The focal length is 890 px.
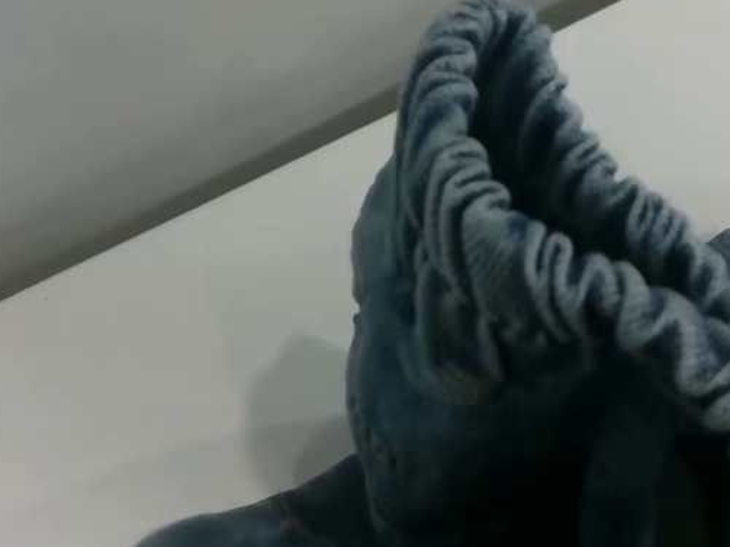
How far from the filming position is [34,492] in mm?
380

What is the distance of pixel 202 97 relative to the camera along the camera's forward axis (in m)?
0.509

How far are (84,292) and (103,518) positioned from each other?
0.359 ft

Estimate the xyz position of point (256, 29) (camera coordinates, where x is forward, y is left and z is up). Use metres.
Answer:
(0.493, 0.059, 0.133)

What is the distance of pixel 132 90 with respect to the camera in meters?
0.484

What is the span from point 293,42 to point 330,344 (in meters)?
0.192

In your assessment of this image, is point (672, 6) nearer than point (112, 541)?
No

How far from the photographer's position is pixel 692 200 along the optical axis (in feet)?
1.522

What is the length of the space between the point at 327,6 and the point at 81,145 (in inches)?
6.10

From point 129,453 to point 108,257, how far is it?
10.0cm

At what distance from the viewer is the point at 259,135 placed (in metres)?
0.552

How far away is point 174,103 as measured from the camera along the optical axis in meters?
0.503

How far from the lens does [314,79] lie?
0.539 meters

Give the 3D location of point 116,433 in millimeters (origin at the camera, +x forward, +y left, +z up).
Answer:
(393, 108, -70)

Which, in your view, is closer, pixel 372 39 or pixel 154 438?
pixel 154 438

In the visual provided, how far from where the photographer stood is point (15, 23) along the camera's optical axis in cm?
42.6
